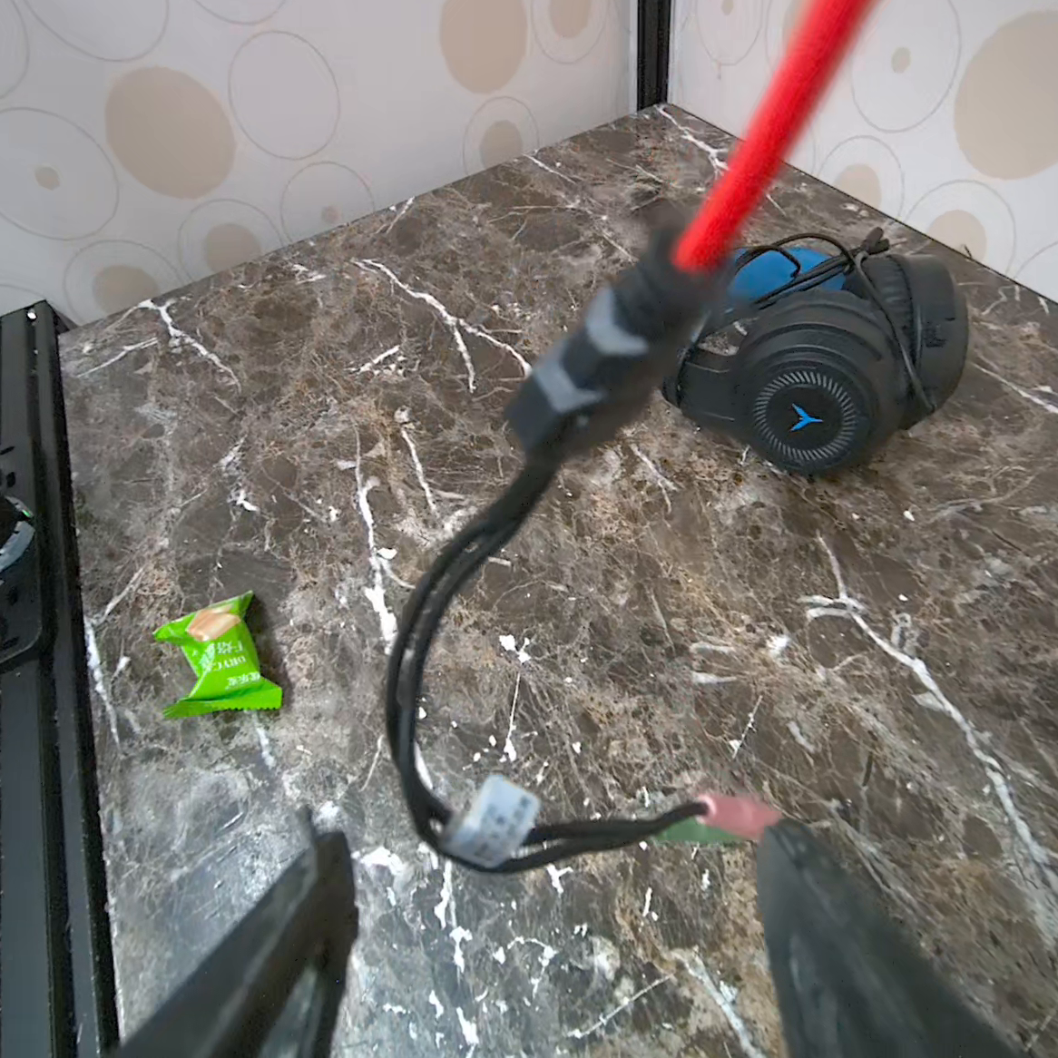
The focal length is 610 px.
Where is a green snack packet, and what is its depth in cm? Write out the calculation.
Position in the image: (212, 636)
Opposite edges: (211, 605), (223, 710)
Apparent size = sqrt((223 - 211)^2 + (710 - 605)^2) = 106 px
Real size ≈ 5.6 cm
Distance from the camera = focal length * real size / apparent size = 610 * 5.6 / 106 = 32.2 cm
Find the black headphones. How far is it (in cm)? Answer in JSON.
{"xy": [847, 360], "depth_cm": 32.4}
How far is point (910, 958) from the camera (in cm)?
6.7
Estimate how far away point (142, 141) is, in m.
0.569
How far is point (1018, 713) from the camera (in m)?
0.298
